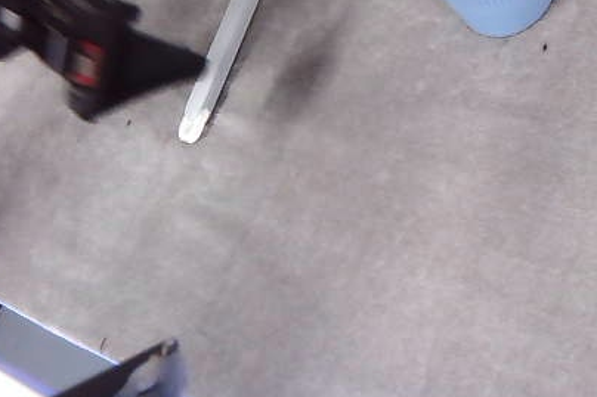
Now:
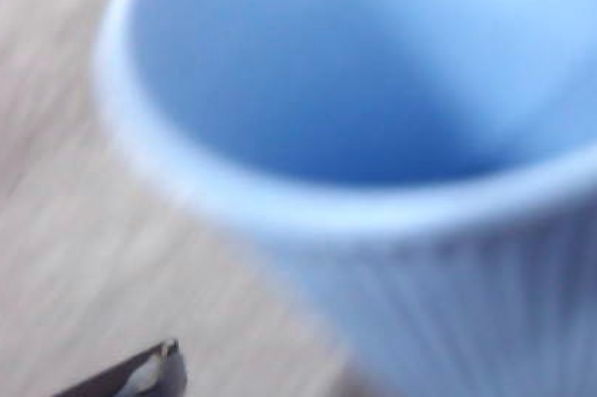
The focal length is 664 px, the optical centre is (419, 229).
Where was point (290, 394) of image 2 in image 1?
[417, 44]
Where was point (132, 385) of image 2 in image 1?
on the gripper
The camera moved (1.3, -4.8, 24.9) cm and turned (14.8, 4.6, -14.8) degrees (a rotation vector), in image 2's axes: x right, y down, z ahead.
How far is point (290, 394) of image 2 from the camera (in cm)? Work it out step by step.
In image 1: (417, 44)
Lens distortion: small
Corrected for the turn = (417, 44) rotated by (-14.8, -4.6, 14.8) degrees = (389, 217)
Shift in y = 217 - 394 = -177 px
Pixels from centre = 217 - 229 = -12 px
Depth = (focal length * move down - pixels from centre * move ahead) / shift = (664 * (-4.8) - (-12) * 24.9) / (-177) = (-3187.2 - (-298.8)) / (-177) = -2888.4 / (-177) = 16.3 cm
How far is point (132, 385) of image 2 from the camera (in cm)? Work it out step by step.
In image 1: it moves with the camera, so can't triangulate
Depth ~ 10.8 cm
